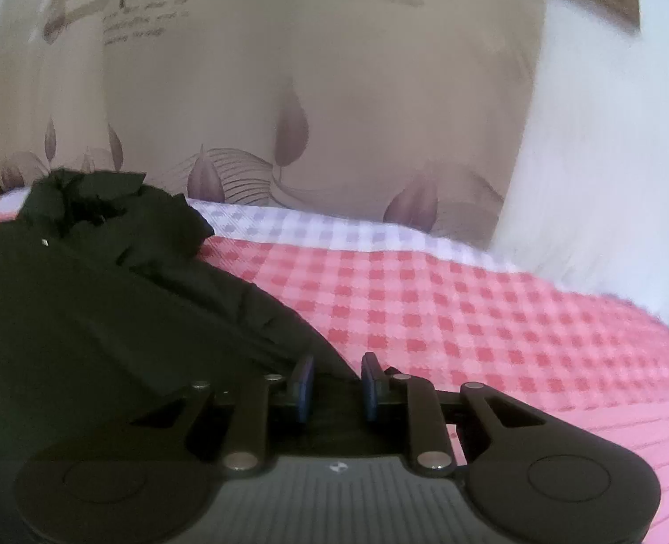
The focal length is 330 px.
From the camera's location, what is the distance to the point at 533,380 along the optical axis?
0.180 m

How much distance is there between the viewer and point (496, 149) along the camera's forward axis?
11.00 inches

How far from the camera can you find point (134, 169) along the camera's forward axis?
14.74 inches

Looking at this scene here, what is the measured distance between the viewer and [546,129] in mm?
260

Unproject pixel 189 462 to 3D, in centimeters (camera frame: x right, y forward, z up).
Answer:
(-2.8, 5.2, -3.6)

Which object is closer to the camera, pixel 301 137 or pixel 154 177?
pixel 301 137

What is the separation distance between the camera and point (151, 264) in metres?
0.200

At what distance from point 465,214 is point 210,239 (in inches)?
10.20

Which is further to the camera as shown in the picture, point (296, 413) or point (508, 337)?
point (508, 337)

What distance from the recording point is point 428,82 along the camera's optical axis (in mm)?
253

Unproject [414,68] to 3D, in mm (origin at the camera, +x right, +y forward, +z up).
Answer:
(69, 247, 180)

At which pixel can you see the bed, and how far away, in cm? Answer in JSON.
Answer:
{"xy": [474, 309], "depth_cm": 24.5}

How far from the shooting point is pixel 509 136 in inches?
10.63

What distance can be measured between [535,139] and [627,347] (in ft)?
0.730

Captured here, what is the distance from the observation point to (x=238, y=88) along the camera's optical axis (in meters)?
0.300

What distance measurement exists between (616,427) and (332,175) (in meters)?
0.325

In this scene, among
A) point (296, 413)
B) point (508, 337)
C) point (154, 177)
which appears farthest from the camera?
point (154, 177)

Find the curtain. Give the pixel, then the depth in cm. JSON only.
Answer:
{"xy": [319, 101], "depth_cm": 27.9}

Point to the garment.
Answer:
(120, 300)

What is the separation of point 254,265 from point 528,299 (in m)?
0.247
